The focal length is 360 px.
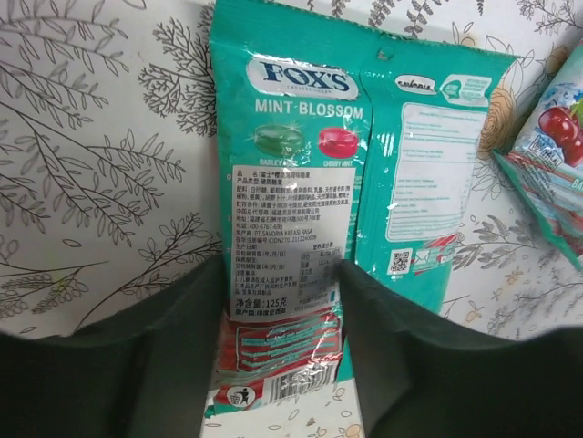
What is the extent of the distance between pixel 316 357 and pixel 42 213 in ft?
0.393

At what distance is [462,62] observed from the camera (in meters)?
0.152

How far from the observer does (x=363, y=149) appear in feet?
0.449

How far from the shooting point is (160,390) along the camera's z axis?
0.236 feet

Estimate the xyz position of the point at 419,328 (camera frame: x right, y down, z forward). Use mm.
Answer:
(29, 23, 76)

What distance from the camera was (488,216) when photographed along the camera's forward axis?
0.711 ft

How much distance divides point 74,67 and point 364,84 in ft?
0.331

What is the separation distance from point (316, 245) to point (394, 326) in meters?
0.064

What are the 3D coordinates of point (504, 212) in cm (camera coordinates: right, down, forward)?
(13.8, -0.6, 22.2)

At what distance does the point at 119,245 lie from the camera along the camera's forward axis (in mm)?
133

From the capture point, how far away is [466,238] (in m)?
0.215

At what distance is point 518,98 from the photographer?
0.646 ft

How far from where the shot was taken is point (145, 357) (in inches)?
2.52

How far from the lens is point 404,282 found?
16.6 centimetres

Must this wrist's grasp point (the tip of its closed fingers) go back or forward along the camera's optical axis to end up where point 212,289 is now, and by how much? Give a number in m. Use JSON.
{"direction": "back", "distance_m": 0.029}

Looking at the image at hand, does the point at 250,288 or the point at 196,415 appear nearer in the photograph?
the point at 196,415

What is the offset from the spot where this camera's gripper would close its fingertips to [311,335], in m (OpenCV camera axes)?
(0.013, 0.030, 0.001)

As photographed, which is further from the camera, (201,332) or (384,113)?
(384,113)

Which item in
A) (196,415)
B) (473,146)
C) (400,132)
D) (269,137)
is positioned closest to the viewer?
(196,415)

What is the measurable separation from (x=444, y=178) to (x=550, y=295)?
19.6 cm

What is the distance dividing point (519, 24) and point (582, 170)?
0.277 feet

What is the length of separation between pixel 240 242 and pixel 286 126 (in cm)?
4.4

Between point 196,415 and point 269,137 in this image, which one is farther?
point 269,137

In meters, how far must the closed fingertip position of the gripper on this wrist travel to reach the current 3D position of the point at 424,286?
0.074

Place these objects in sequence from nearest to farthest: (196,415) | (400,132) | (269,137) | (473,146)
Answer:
(196,415) → (269,137) → (400,132) → (473,146)

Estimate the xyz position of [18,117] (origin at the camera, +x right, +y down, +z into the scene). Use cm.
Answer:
(-8.2, -3.2, 10.9)

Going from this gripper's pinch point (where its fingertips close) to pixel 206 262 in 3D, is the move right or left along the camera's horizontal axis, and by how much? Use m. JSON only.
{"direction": "left", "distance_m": 0.028}
